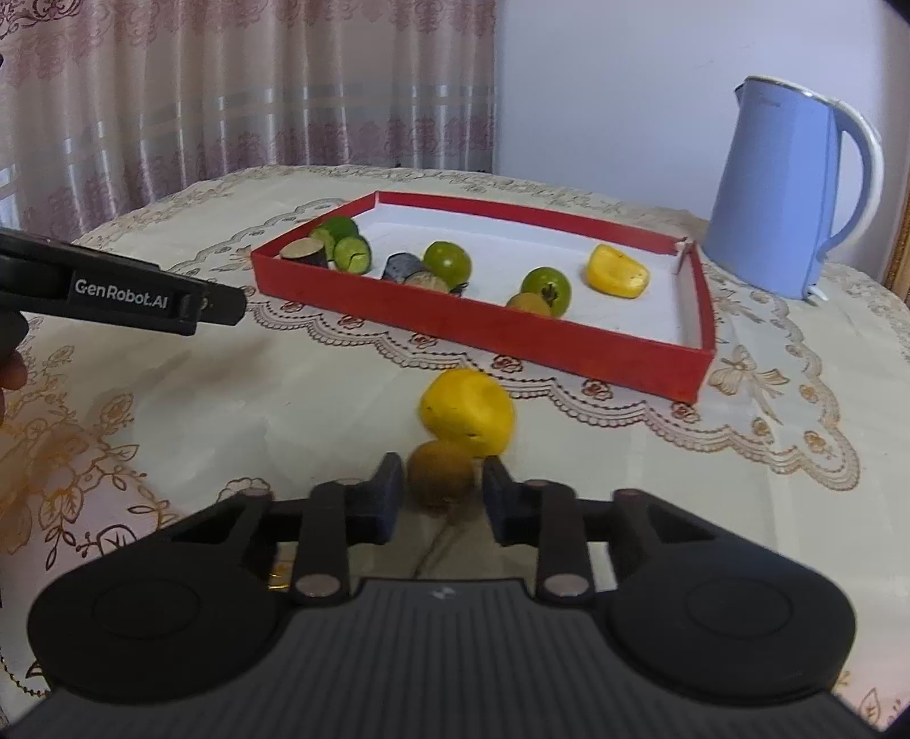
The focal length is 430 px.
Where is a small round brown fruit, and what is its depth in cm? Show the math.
Location: (442, 475)
Edges: (411, 488), (468, 455)
Apparent size = sqrt((468 - 411)^2 + (488 - 455)^2) = 66 px
Real size ≈ 2.3 cm
Distance from the camera = focal length * real size / apparent size = 430 * 2.3 / 66 = 15.0 cm
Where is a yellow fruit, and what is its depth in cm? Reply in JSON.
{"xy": [466, 412], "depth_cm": 17.5}
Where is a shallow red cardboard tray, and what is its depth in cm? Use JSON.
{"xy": [483, 327], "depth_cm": 23.3}
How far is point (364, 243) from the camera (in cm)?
30.9
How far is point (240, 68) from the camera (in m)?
0.761
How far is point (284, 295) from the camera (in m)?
0.292
